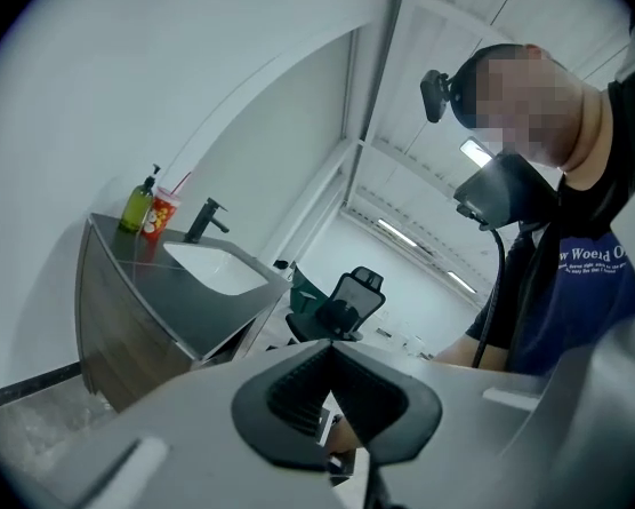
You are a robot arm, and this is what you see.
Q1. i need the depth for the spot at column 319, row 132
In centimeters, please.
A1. ~148.2 centimeters

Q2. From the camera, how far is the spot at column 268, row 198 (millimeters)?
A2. ~1485 millimeters

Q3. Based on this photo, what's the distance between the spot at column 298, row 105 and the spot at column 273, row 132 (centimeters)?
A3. ~28.1 centimeters

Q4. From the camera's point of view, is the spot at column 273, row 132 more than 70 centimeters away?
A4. Yep

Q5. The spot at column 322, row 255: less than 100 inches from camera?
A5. Nope

